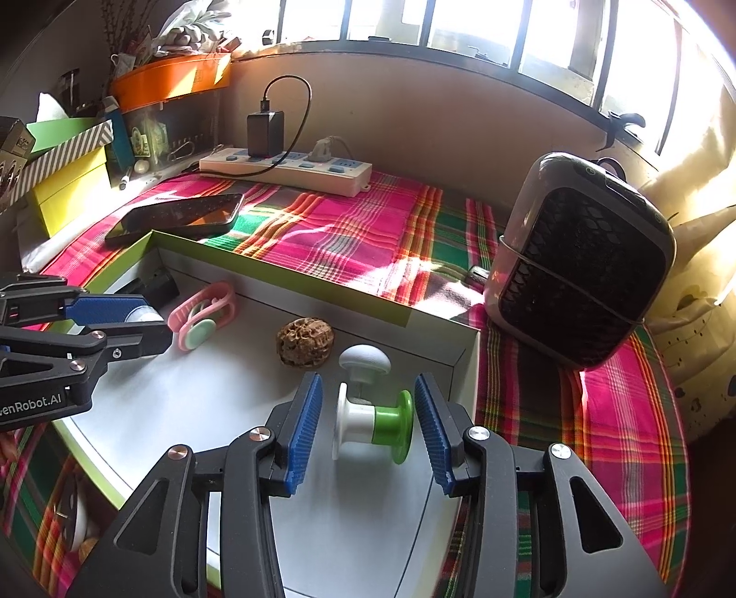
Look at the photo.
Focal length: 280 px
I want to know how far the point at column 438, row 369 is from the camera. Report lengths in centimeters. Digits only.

15.7

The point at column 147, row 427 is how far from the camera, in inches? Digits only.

4.2

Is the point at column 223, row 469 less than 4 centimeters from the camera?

no

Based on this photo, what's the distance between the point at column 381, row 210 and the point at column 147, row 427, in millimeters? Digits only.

290

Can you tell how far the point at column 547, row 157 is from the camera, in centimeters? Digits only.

12.8

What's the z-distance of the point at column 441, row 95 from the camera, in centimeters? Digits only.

31.8

